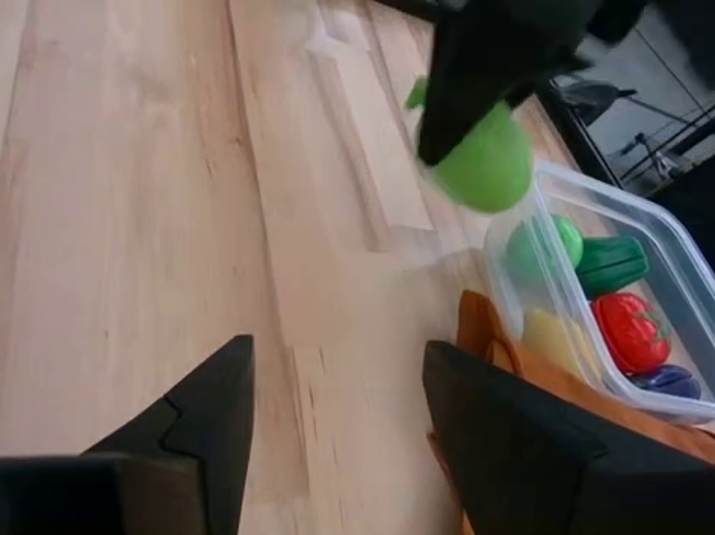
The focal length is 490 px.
Question: A person stands in front of the camera, facing it. Which of their hands, right or left, is farther from the orange cloth @ (482,339)?
Answer: right

Question: Was the camera aimed too far right to have the red tomato @ (634,333) centred?
Answer: no

Question: If you ran np.fliplr on the photo, which side would the orange cloth @ (482,339) appear on, right or left?
Answer: left

